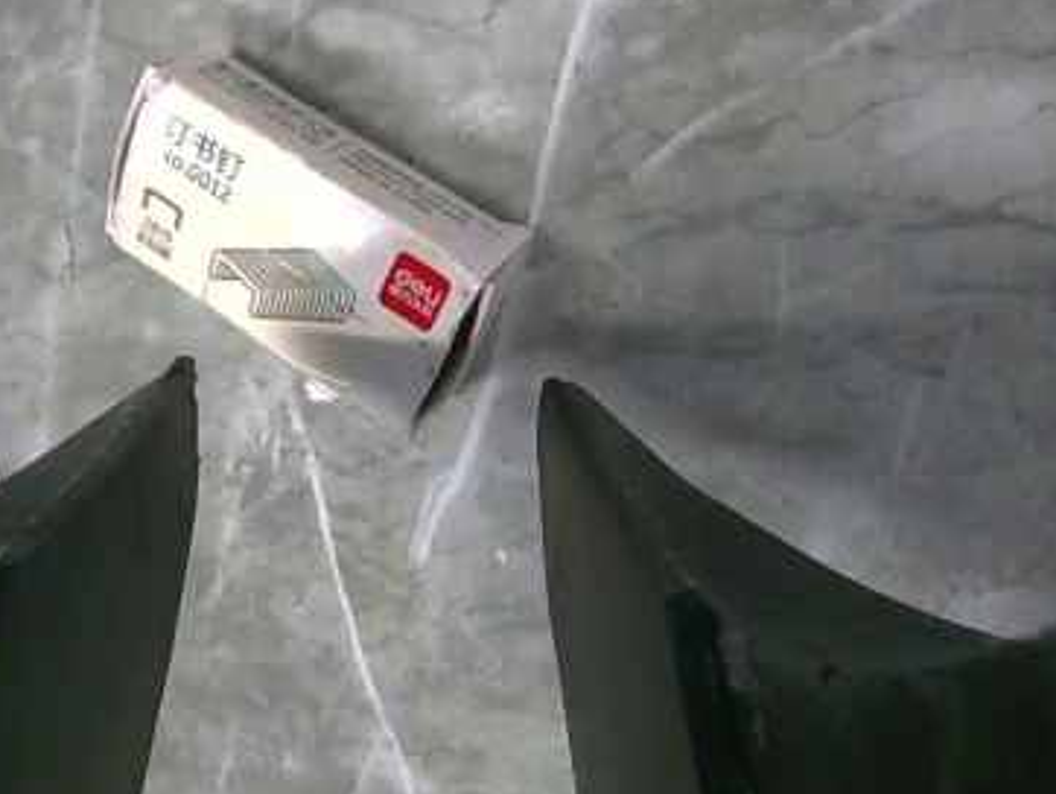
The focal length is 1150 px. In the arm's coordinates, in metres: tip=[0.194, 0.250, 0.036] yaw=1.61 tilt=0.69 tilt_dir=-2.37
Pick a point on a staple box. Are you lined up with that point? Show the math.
Staple box: at (348, 264)
Spot straight below the gripper: (393, 379)
Offset right in the image ≈ -0.006 m
Offset up in the image ≈ 0.015 m
Image right, in the arm's axes = (cos(yaw), sin(yaw)) = (cos(1.61), sin(1.61)) = (-0.039, 0.999)
Image up, in the arm's axes = (-sin(yaw), cos(yaw)) = (-0.999, -0.039)
Move = offset right * image right + offset up * image up = -0.006 * (-0.039, 0.999) + 0.015 * (-0.999, -0.039) = (-0.015, -0.007) m
Target = tip + move = (0.194, 0.250) + (-0.015, -0.007) = (0.179, 0.243) m
Length of the move = sqrt((-0.015)^2 + (-0.007)^2) = 0.017 m
Lined up (within 0.02 m)? 0.017 < 0.02, so yes
